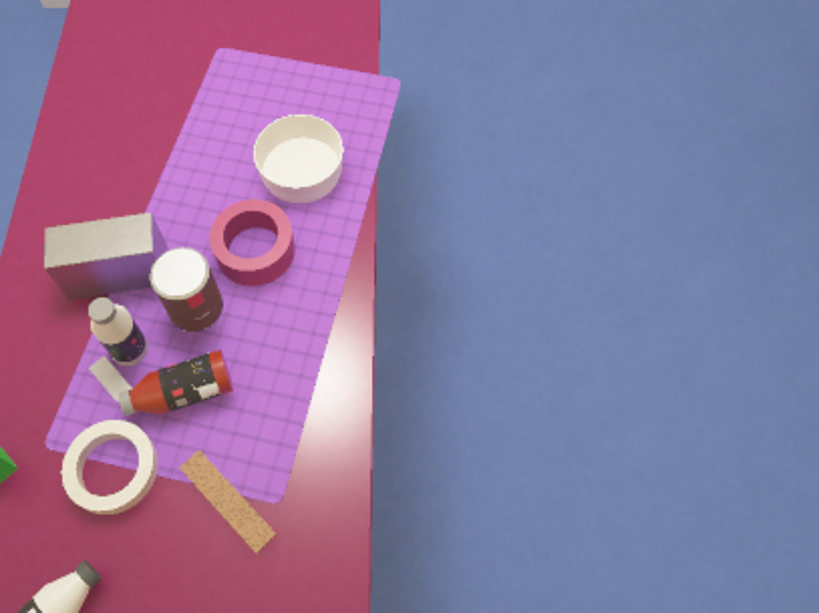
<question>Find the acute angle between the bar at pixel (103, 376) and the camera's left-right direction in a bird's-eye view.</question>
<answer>~45°</answer>
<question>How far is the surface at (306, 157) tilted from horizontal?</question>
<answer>~0°</answer>
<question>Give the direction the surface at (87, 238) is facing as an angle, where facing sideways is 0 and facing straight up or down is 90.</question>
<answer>~90°</answer>
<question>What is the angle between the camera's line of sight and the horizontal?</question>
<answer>~66°</answer>
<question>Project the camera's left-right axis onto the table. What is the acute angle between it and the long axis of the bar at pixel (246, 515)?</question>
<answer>~43°</answer>
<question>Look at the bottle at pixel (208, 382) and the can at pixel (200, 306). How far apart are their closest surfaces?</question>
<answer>~1.9 inches</answer>
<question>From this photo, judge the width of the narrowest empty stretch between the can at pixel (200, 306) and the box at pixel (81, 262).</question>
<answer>~0.7 inches</answer>
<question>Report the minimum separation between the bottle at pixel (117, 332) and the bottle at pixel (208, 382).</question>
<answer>~1.4 inches</answer>
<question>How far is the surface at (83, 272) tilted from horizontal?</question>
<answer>~89°</answer>
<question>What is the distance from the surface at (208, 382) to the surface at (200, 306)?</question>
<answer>~3.9 inches</answer>
